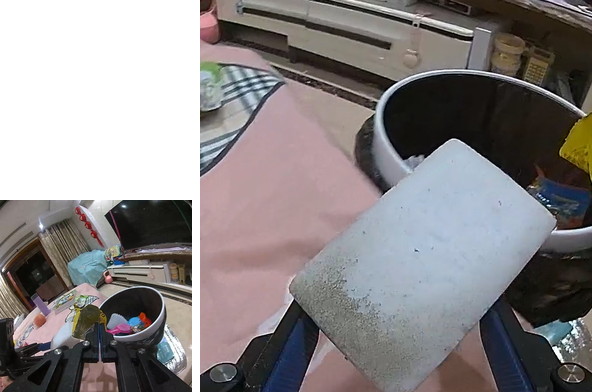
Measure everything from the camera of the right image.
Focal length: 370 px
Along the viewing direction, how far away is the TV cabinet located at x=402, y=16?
Approx. 103.8 centimetres
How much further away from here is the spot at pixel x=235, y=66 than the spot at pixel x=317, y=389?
Approx. 18.8 centimetres
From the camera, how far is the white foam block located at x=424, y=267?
Approx. 10.4 centimetres
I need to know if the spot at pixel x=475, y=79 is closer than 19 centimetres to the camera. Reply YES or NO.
NO
